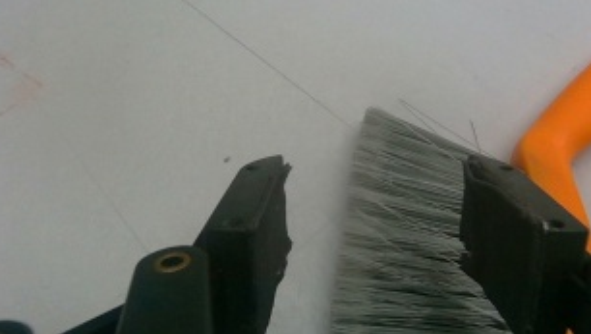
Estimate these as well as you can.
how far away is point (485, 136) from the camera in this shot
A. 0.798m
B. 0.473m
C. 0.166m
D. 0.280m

C

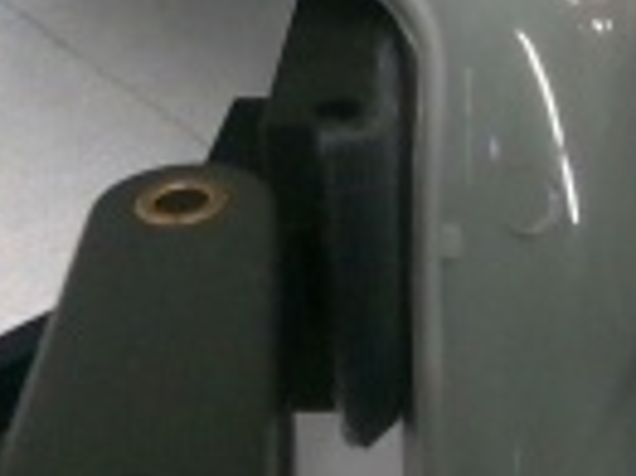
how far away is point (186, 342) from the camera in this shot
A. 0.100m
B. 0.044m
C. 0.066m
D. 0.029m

C

